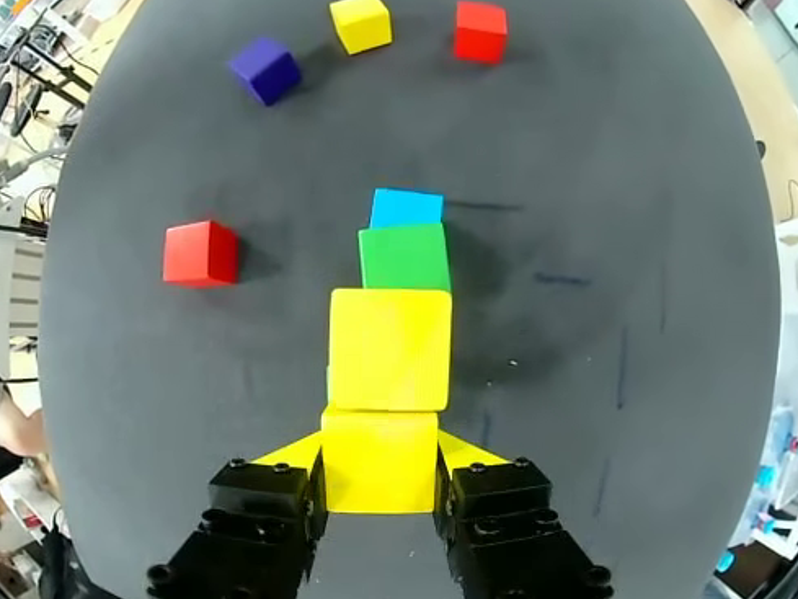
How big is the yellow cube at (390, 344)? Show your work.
True size: about 3.0 cm
Endpoints: (390, 289), (390, 410)
Apparent size = 410 - 289 = 121 px
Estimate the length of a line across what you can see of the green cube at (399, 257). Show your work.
True size: about 2.8 cm
Endpoints: (361, 257), (446, 257)
Apparent size = 446 - 361 = 85 px
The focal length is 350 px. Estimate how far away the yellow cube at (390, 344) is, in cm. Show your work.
Distance from the camera = focal length * true size / apparent size = 350 * 3.0 / 121 = 8.7 cm
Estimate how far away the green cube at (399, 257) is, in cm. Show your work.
Distance from the camera = focal length * true size / apparent size = 350 * 2.8 / 85 = 11.5 cm
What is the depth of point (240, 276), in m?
0.178
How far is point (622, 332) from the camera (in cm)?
16.3
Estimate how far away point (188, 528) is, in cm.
17.6
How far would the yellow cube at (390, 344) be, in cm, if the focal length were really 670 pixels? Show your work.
Distance from the camera = focal length * true size / apparent size = 670 * 3.0 / 121 = 16.6 cm
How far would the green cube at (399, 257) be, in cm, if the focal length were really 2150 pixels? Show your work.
Distance from the camera = focal length * true size / apparent size = 2150 * 2.8 / 85 = 70.8 cm
